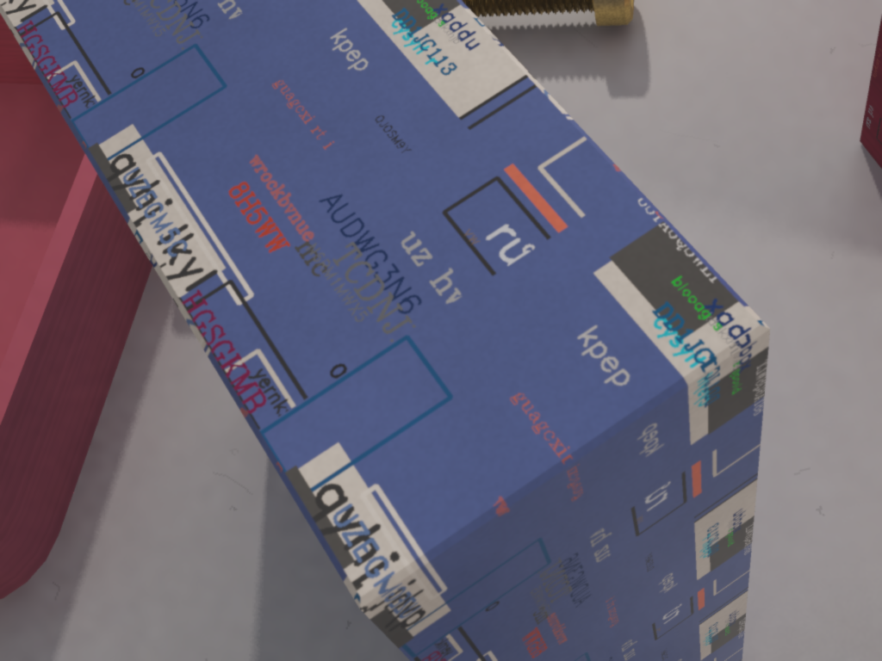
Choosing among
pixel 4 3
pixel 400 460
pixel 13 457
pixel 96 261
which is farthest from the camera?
pixel 96 261

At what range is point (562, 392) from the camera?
141mm

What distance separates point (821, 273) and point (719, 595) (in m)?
0.170

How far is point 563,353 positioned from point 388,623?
0.125 ft

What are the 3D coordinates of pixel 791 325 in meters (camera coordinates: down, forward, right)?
(-0.001, 0.363, 0.105)

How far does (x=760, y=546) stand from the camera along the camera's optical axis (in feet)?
1.096

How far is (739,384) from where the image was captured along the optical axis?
0.148m

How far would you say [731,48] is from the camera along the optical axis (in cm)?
41.5

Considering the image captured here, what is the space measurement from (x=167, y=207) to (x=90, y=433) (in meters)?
0.244

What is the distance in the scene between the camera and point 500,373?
0.471ft

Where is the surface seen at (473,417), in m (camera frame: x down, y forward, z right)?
(0.010, 0.142, 0.004)

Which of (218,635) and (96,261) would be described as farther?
(96,261)

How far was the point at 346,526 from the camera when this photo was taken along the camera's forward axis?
138 millimetres

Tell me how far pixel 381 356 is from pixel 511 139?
3.5cm

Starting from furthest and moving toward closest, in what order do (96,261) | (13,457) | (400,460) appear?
1. (96,261)
2. (13,457)
3. (400,460)

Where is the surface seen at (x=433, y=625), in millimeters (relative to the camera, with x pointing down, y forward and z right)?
(37, 152, -1)

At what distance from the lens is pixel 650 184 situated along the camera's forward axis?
0.396m

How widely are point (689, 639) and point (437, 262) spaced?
0.402 feet

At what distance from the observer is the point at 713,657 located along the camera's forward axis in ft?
0.875

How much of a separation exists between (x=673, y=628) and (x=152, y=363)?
0.752 ft

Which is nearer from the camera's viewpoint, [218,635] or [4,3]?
[4,3]

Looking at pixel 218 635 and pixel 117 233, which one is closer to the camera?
pixel 218 635

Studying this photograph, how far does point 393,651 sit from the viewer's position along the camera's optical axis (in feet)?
1.118
